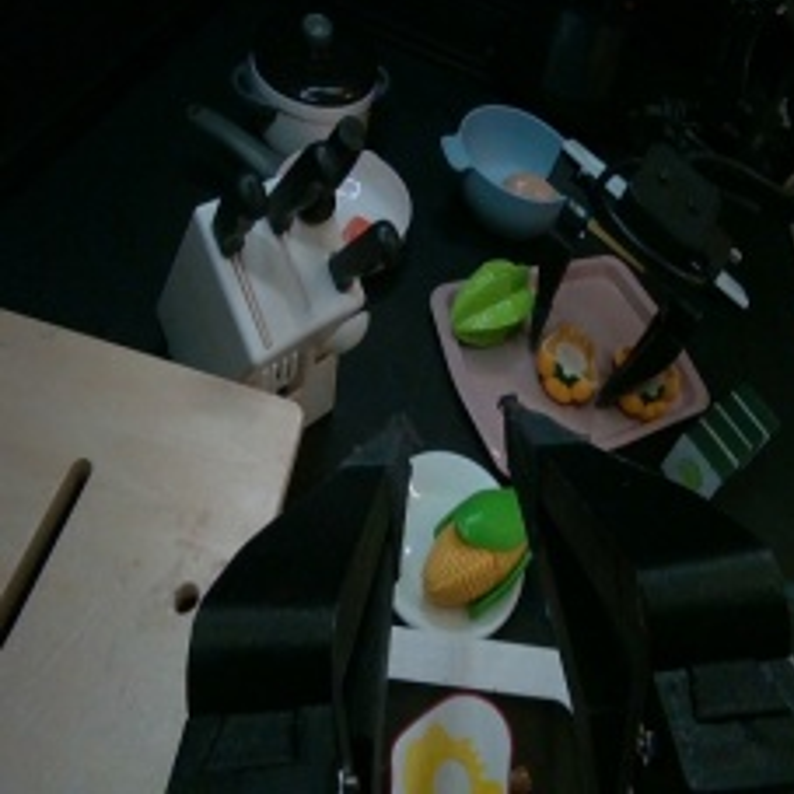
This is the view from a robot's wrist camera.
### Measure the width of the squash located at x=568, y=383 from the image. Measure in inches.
1.8 inches

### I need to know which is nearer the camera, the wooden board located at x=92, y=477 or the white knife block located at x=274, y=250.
the wooden board

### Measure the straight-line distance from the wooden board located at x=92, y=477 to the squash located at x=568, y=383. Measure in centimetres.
29.5 centimetres

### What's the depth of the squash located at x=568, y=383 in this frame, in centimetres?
39.9 centimetres

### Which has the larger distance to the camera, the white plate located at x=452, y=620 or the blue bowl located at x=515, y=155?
the blue bowl

